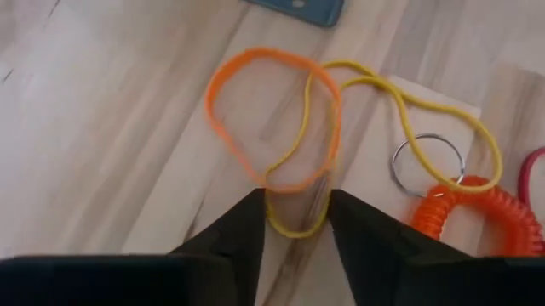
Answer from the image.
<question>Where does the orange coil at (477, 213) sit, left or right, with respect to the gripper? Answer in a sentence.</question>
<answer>That's right.</answer>
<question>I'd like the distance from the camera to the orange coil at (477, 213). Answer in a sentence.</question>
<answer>That's 95 millimetres.</answer>
